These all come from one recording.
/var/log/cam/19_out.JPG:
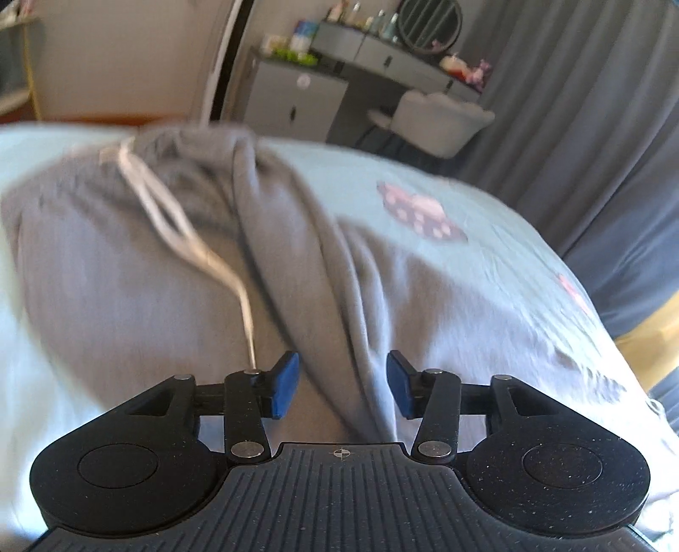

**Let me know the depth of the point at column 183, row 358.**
Approximately 0.17m

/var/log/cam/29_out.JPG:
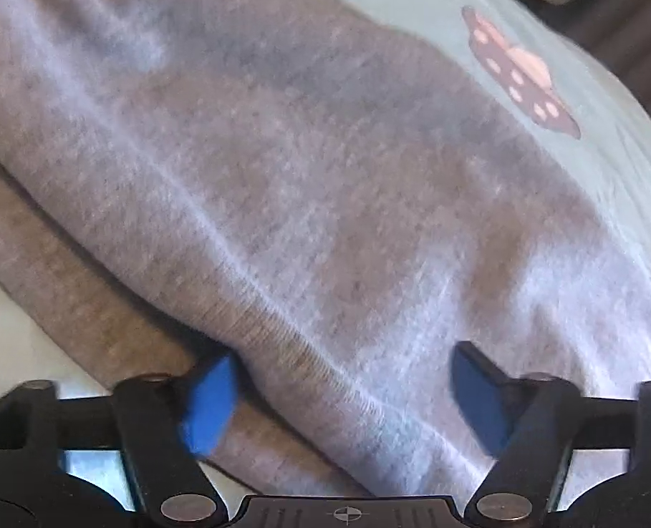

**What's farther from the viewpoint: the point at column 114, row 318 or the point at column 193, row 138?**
The point at column 193, row 138

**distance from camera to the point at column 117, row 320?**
Approximately 0.15m

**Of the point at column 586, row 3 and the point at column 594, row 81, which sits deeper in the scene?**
The point at column 586, row 3

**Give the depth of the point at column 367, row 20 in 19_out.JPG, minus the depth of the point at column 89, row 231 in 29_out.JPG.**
1.15m

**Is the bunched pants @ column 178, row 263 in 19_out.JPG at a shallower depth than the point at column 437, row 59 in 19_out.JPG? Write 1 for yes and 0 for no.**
1

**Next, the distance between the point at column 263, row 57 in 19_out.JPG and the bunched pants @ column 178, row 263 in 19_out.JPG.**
Approximately 1.33m

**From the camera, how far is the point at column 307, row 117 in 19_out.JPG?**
Approximately 1.35m

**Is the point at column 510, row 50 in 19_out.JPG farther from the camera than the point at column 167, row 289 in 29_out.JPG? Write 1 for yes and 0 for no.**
1

